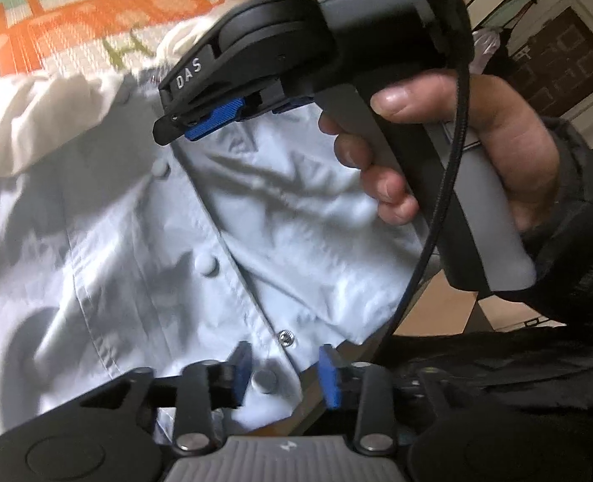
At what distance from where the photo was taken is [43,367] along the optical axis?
116mm

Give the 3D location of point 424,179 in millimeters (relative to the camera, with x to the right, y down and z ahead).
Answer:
(52, -26, 119)

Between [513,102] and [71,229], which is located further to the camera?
[71,229]

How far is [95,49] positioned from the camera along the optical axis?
238 mm

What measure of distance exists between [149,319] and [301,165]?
0.506 feet

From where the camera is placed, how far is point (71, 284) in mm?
142

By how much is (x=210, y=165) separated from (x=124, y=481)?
0.21 meters

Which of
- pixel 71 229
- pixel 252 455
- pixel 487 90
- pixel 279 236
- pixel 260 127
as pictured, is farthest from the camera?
pixel 260 127

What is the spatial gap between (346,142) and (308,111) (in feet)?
0.48

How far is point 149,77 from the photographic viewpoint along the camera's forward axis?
21.7cm

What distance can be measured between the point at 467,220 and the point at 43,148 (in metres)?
0.23

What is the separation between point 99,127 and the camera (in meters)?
0.19

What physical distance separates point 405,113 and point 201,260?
0.14 meters

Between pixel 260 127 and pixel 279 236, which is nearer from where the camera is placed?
pixel 279 236

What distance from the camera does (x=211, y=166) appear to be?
216 mm

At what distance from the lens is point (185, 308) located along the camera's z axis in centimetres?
16.9

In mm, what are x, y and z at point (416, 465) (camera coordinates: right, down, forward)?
(23, 41, 45)

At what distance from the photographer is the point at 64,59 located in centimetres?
21.7

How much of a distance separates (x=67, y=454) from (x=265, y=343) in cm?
13.3

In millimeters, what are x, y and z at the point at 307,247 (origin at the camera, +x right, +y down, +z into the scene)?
(7, 4, 208)

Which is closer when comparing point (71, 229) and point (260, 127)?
point (71, 229)

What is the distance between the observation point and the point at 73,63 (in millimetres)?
219

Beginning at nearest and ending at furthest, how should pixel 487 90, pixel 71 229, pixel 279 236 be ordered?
pixel 487 90 < pixel 71 229 < pixel 279 236
